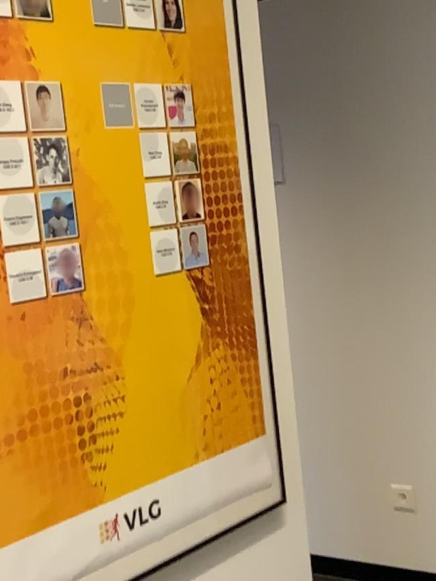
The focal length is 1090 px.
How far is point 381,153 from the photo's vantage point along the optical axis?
3.74 meters

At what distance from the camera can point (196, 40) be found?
2.02 m

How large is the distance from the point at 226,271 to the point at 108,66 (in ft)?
1.50

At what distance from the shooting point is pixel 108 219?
1.80 m

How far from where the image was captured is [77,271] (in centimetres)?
174

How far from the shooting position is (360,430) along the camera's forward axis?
3922mm

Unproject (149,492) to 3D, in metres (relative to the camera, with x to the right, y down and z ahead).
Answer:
(-0.12, 0.35, 1.87)

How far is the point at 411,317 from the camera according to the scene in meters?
3.75

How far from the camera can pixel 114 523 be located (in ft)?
5.89

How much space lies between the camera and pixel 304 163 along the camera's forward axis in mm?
3919

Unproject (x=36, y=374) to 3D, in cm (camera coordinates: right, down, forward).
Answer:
(-28, 13, 166)

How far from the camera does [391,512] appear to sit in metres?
3.91

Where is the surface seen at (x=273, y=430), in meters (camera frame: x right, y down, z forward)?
(0.11, 0.28, 2.20)
